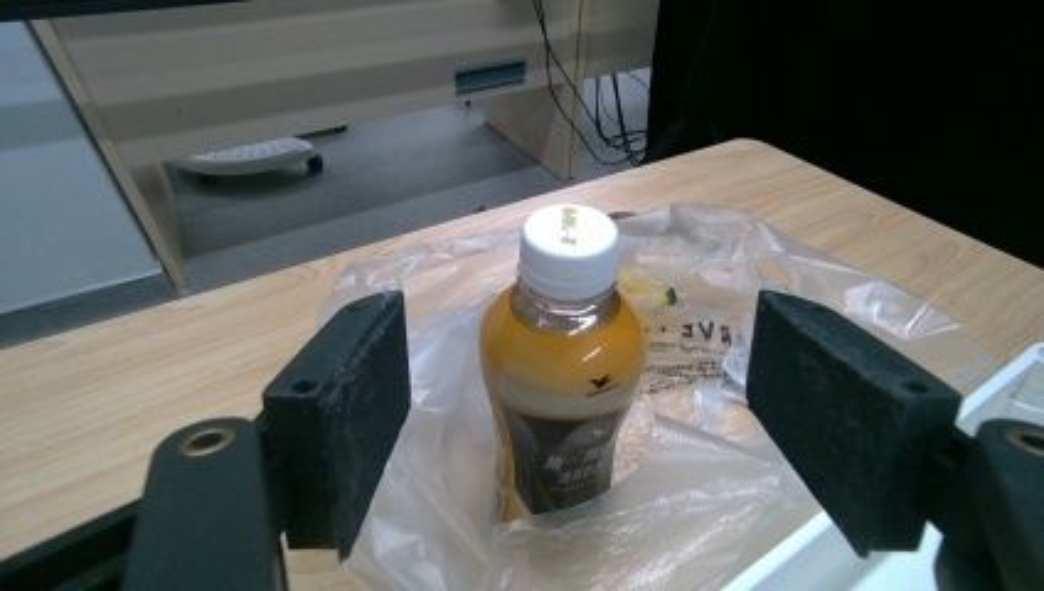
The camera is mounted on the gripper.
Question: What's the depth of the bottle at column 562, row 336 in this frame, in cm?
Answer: Looks like 16.5 cm.

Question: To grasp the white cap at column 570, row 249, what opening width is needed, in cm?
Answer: Looks like 2.8 cm.

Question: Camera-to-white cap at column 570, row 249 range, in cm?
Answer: 15.3 cm, roughly.

